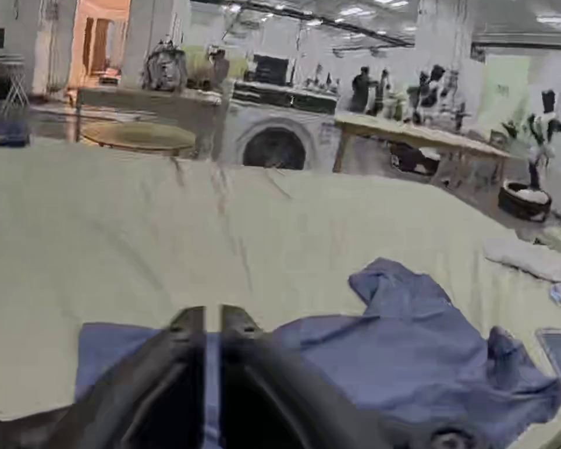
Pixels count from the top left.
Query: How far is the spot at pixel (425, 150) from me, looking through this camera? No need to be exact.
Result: 452 cm
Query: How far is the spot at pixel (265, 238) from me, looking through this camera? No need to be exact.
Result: 73 cm
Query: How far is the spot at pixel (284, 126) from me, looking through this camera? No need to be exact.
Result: 172 cm
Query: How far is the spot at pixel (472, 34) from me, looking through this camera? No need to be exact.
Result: 577 cm
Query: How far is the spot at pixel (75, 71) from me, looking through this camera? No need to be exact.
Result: 521 cm
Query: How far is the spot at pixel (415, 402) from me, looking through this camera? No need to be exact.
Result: 40 cm
